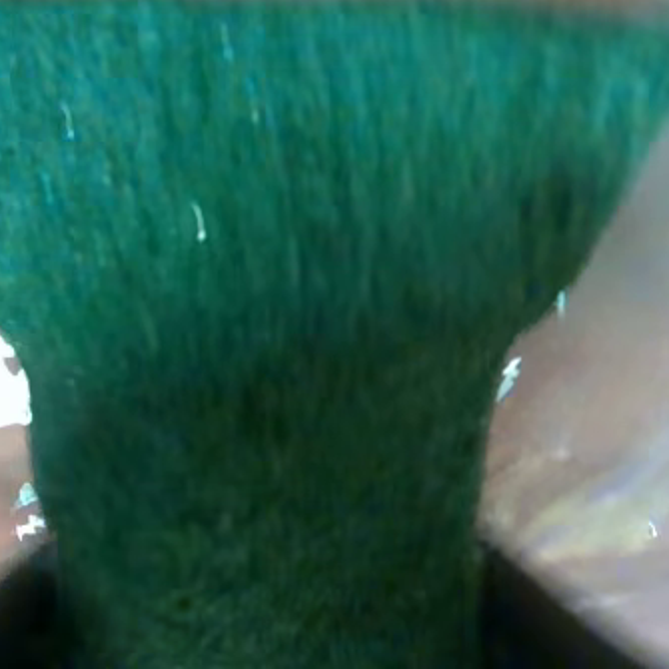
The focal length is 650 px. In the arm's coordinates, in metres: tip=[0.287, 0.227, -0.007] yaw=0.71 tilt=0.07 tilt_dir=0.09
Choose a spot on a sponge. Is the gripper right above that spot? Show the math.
Sponge: pixel (258, 186)
Going straight down, the gripper lands at: (260, 541)
Gap right in the image ≈ -0.001 m
Gap up in the image ≈ 0.057 m
Image right, in the arm's axes = (cos(yaw), sin(yaw)) = (cos(0.71), sin(0.71)) = (0.758, 0.652)
Image up, in the arm's axes = (-sin(yaw), cos(yaw)) = (-0.652, 0.758)
Move = gap right × image right + gap up × image up = -0.001 × (0.758, 0.652) + 0.057 × (-0.652, 0.758) = (-0.038, 0.043) m
Goal = tip + move = (0.287, 0.227) + (-0.038, 0.043) = (0.249, 0.270) m
Length of the move = √((-0.038)² + 0.043²) = 0.057 m
Lined up (within 0.02 m)? 0.057 ≥ 0.02, so no
